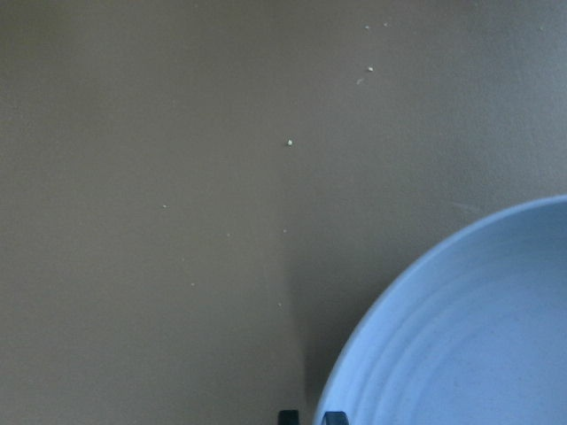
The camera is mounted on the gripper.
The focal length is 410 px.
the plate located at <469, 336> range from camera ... 177 mm.
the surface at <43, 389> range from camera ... 171 mm.
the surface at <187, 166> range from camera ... 179 mm.
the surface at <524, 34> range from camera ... 190 mm.
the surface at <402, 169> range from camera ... 184 mm.
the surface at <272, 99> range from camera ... 183 mm.
